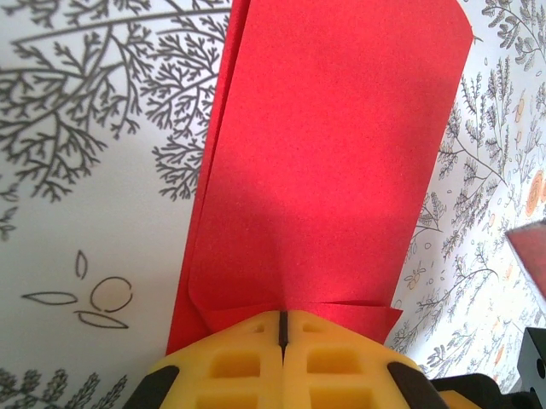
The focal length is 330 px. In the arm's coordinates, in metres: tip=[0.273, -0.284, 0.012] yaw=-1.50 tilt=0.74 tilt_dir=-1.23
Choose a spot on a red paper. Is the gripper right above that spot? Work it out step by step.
Red paper: at (327, 131)
Spot straight below the gripper: (278, 323)
Offset right in the image ~ 0.017 m
Offset up in the image ~ 0.053 m
Image right, in the arm's axes = (cos(yaw), sin(yaw)) = (cos(-1.50), sin(-1.50)) = (0.071, -0.997)
Image up, in the arm's axes = (-sin(yaw), cos(yaw)) = (0.997, 0.071)
Move = offset right * image right + offset up * image up = 0.017 * (0.071, -0.997) + 0.053 * (0.997, 0.071) = (0.054, -0.013) m
Goal = tip + move = (0.273, -0.284) + (0.054, -0.013) = (0.327, -0.297) m
Length of the move = sqrt(0.054**2 + (-0.013)**2) = 0.056 m
Lined up (within 0.02 m)? 0.056 >= 0.02, so no
